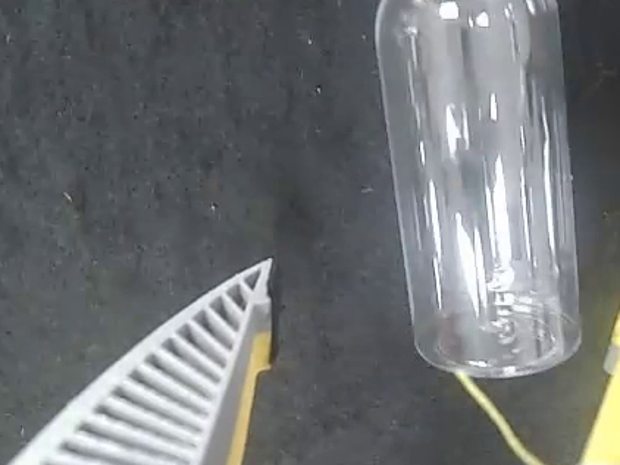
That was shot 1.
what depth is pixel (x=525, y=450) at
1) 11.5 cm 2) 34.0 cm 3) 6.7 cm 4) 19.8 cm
4
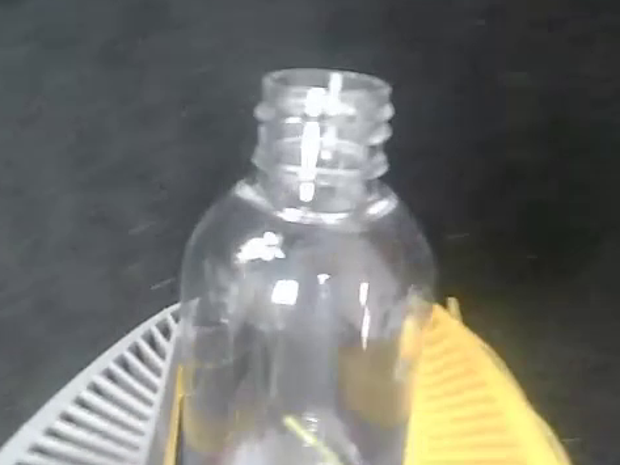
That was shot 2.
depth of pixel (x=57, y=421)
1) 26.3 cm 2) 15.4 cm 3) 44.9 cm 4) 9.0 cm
4
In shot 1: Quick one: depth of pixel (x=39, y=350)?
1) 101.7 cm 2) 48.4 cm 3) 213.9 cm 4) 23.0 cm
4
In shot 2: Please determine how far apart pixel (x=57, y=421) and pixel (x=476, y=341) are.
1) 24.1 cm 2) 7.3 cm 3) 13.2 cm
2
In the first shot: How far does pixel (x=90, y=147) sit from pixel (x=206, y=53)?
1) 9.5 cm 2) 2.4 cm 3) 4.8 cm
3
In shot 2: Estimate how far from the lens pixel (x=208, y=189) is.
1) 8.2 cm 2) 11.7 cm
2
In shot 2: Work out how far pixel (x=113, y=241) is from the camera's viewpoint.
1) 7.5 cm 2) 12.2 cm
2
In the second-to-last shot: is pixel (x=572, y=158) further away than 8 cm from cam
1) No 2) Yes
2
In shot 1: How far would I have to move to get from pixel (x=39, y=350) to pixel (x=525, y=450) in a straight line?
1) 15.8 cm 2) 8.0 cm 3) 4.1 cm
1
